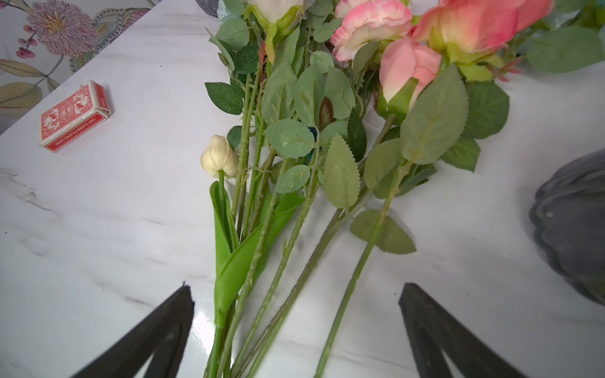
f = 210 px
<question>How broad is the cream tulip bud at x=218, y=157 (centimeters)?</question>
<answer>About 3.5 cm, judging by the image.</answer>
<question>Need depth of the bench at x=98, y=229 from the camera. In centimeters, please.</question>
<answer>I'd estimate 24.1 cm.</answer>
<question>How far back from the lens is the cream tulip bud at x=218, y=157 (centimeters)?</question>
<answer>Close to 20.7 cm.</answer>
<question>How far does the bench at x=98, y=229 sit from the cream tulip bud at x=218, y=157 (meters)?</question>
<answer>Somewhere around 0.171 m.</answer>
